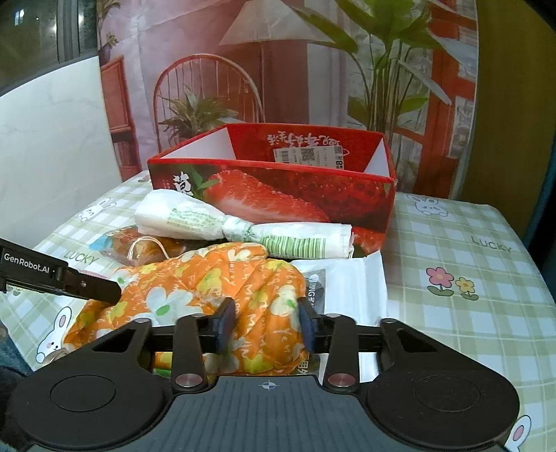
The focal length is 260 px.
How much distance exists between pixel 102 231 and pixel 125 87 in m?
0.66

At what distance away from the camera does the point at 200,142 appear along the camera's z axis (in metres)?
0.42

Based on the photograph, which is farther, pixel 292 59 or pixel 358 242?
pixel 292 59

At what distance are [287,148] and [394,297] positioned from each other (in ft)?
1.08

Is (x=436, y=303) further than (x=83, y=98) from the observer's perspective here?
No

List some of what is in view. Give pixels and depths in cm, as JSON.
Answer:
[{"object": "strawberry", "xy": [278, 194], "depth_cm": 27.4}, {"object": "checked green worktop", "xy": [469, 243], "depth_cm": 33.2}]

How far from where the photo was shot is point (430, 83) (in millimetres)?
400

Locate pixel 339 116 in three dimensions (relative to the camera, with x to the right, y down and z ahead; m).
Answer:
(0.178, -0.303, 0.552)

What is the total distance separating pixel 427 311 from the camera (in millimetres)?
244

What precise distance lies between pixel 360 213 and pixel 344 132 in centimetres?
23.3

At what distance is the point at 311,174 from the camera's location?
9.68 inches

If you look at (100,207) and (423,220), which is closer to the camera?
(423,220)

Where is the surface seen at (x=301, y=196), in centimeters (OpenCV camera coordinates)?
(3.7, -4.8, 26.5)

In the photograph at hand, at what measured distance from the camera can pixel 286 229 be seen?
0.26 metres

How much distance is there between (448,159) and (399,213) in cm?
23.7

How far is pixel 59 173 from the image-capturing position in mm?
894

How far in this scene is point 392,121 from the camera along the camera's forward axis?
1.655 ft

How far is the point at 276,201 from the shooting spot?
280 millimetres
